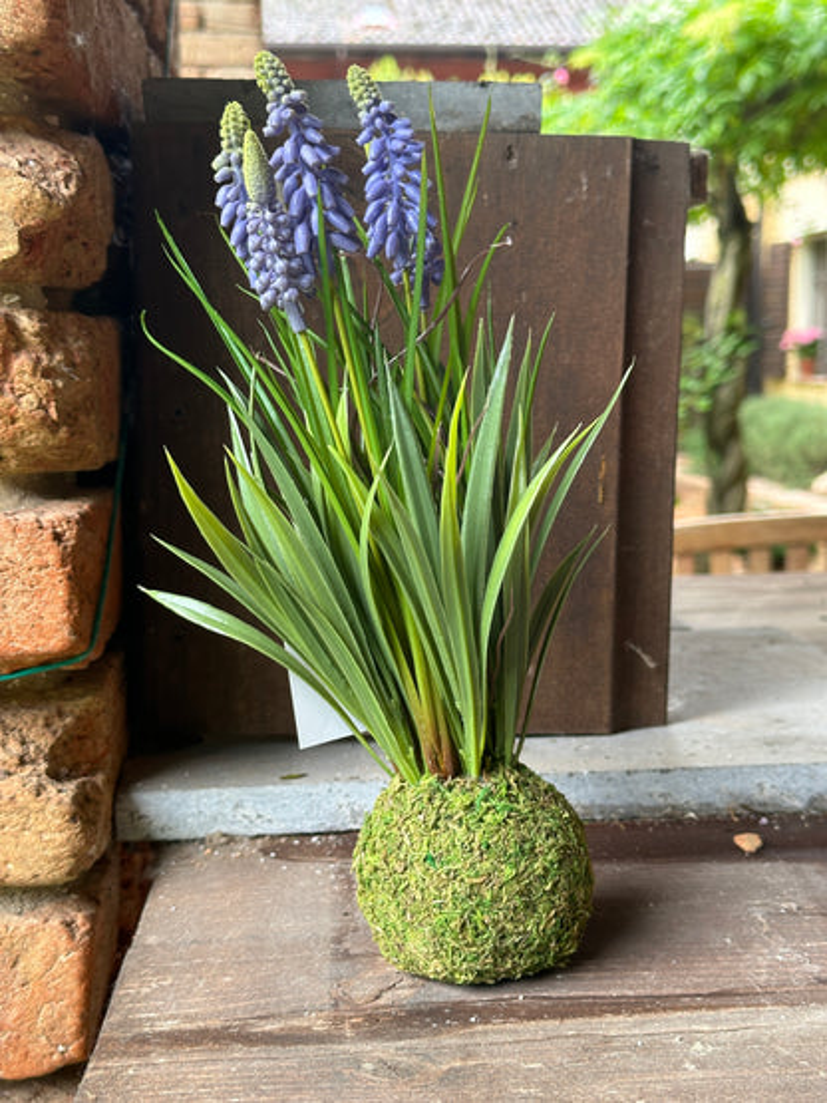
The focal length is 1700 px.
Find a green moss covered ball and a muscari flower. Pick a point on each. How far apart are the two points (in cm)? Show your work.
Green moss covered ball: pixel (474, 877), depth ≈ 61.7 cm
Muscari flower: pixel (392, 185), depth ≈ 60.8 cm
Offset in the image plane ≈ 25.0 cm
Depth offset = 61.7 − 60.8 = 0.9 cm
Distance = √(offset in the image plane² + depth offset²) = √(25.0² + 0.9²) = 25.0 cm
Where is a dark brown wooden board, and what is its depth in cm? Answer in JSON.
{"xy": [543, 273], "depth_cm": 79.8}
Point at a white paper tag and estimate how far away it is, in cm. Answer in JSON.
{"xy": [315, 716], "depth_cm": 69.4}
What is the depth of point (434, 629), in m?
0.615
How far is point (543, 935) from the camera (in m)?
0.625
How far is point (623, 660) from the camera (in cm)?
84.5
